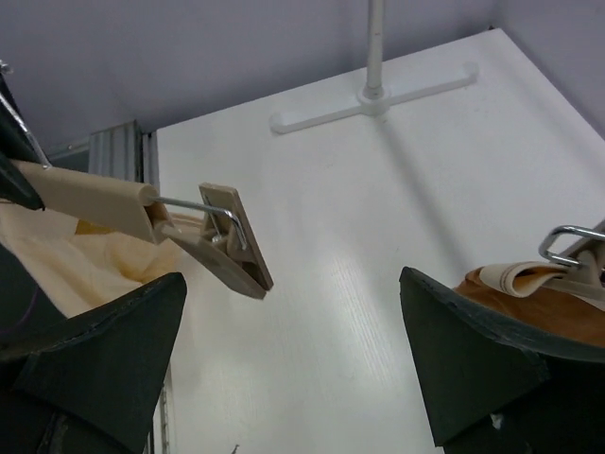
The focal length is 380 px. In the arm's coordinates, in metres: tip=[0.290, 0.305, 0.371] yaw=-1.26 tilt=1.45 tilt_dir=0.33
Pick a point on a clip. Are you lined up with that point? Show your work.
Clip: at (232, 251)
Where the gripper would land if lowered vertically: (338, 403)
Error right in the picture ≈ -0.022 m
Error up in the picture ≈ 0.007 m
Picture right, in the arm's axes = (cos(yaw), sin(yaw)) = (cos(-1.26), sin(-1.26)) = (0.306, -0.952)
Picture up, in the arm's axes = (-sin(yaw), cos(yaw)) = (0.952, 0.306)
Move = error right * picture right + error up * picture up = -0.022 * (0.306, -0.952) + 0.007 * (0.952, 0.306) = (0.000, 0.023) m
Target = tip + move = (0.290, 0.305) + (0.000, 0.023) = (0.290, 0.328) m
Length of the move = sqrt(0.000^2 + 0.023^2) = 0.023 m
Lined up (within 0.02 m)? 0.023 >= 0.02, so no
